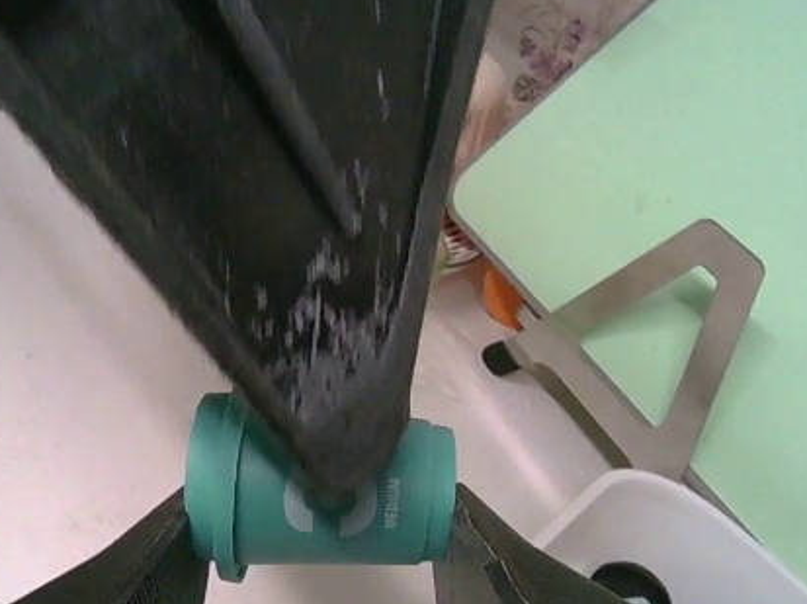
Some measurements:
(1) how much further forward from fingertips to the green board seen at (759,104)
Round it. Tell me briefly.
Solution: Close to 13 inches.
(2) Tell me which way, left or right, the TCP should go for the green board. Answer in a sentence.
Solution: It's right for the green board.
